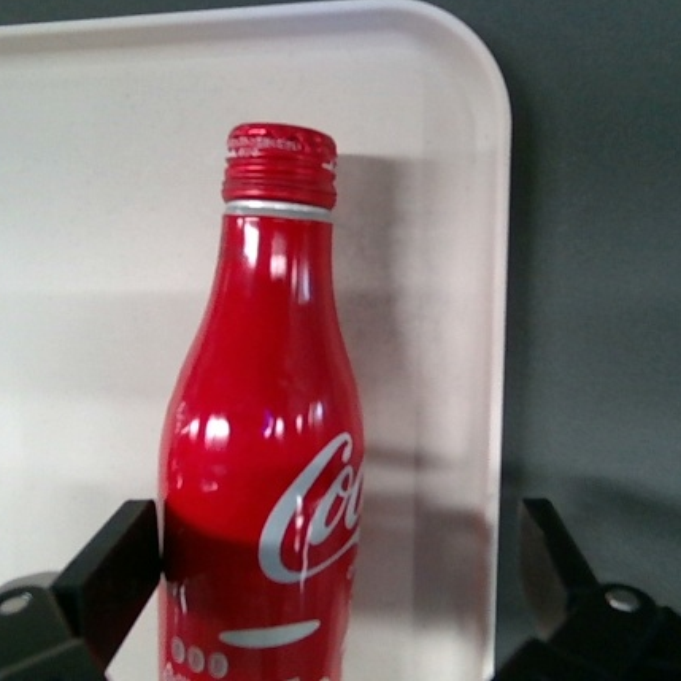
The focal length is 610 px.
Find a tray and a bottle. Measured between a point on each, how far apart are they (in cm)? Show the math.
Tray: at (40, 161), depth ≈ 21.1 cm
Bottle: at (262, 430), depth ≈ 13.6 cm
Difference in the image plane ≈ 11.9 cm
Depth difference = 21.1 − 13.6 = 7.5 cm
Total distance = √(difference in the image plane² + depth difference²) = √(11.9² + 7.5²) = 14.1 cm
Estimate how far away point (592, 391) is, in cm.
17.9
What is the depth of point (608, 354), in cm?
17.7
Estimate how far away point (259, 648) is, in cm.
13.8
